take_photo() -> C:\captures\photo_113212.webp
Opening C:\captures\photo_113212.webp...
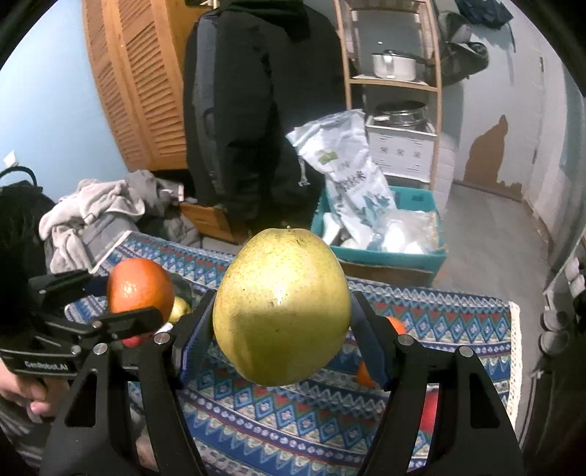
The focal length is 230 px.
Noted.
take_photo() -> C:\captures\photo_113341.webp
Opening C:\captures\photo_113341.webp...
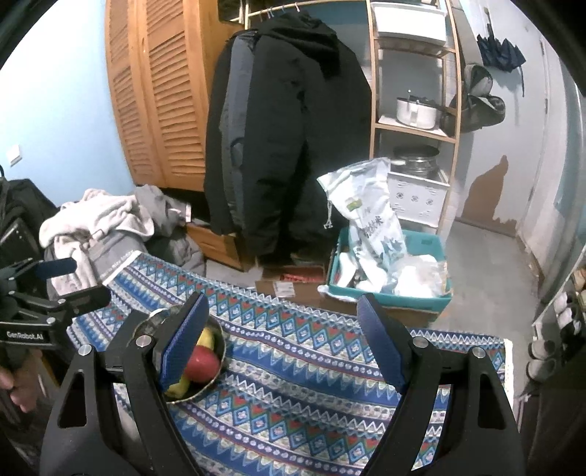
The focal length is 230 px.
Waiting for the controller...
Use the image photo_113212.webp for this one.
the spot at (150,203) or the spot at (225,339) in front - the spot at (225,339)
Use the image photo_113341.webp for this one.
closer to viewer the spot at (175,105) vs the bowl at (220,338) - the bowl at (220,338)
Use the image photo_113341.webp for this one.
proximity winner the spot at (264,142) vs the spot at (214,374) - the spot at (214,374)
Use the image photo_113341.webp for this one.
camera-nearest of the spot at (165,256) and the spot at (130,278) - the spot at (130,278)
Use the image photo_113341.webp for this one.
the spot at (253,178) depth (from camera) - 58.2 cm
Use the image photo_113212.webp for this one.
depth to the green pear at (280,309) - 7.9 cm
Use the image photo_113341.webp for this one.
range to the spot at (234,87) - 53.3 cm
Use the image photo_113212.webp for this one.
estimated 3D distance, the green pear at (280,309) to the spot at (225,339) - 2.8 cm
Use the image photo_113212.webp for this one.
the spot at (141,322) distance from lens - 12.3 cm
